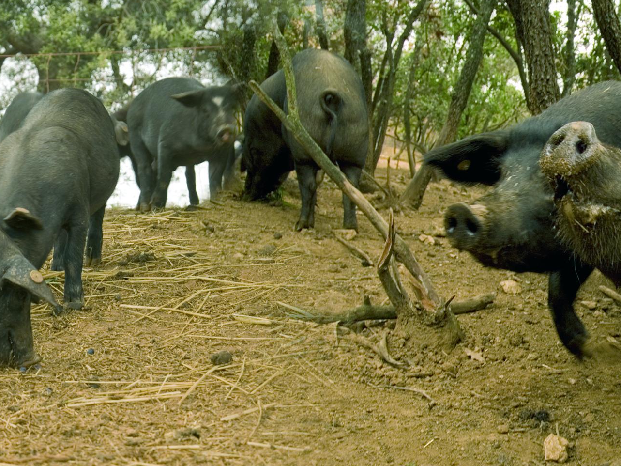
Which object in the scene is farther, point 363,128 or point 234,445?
point 363,128

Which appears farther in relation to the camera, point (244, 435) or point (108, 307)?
point (108, 307)

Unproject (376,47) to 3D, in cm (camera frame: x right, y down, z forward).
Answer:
(77, -217, 975)

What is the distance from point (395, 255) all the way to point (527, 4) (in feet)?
7.17

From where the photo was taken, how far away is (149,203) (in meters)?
8.34

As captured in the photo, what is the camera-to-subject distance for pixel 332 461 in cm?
299

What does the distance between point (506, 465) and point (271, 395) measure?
1050 mm

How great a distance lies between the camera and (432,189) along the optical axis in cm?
995

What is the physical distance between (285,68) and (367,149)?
283cm

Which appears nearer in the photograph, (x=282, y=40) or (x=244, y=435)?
(x=244, y=435)

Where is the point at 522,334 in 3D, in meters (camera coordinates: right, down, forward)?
(1.14, 0.55, 4.52)

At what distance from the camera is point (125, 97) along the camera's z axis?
8.75m

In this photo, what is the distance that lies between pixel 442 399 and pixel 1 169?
3.07 m

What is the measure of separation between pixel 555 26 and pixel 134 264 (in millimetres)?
6007

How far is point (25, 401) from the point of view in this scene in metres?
3.43

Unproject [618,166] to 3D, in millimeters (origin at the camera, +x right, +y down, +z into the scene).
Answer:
(1011, -217, 2741)

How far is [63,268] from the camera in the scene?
556 centimetres

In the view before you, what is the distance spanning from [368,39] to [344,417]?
257 inches

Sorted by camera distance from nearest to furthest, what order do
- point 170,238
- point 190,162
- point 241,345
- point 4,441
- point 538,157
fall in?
1. point 4,441
2. point 538,157
3. point 241,345
4. point 170,238
5. point 190,162

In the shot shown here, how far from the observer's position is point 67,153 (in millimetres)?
5096

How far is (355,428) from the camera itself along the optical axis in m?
3.30

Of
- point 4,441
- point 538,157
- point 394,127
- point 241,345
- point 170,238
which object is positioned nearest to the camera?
point 4,441

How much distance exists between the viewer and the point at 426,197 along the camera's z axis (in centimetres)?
930
